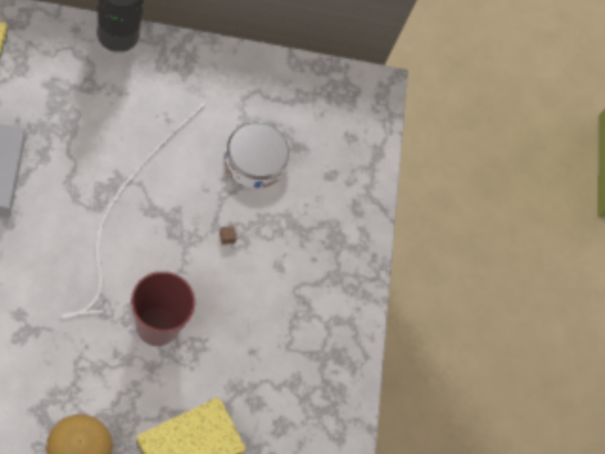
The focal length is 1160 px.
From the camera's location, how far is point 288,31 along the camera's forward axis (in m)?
1.866

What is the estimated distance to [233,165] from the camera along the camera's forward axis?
5.013 ft

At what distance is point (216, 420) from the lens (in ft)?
4.588

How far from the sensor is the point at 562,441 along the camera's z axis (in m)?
2.299

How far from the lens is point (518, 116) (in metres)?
2.571

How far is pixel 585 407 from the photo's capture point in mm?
2336

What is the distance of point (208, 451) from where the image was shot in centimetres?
138.2

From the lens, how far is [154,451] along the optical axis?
4.493 feet
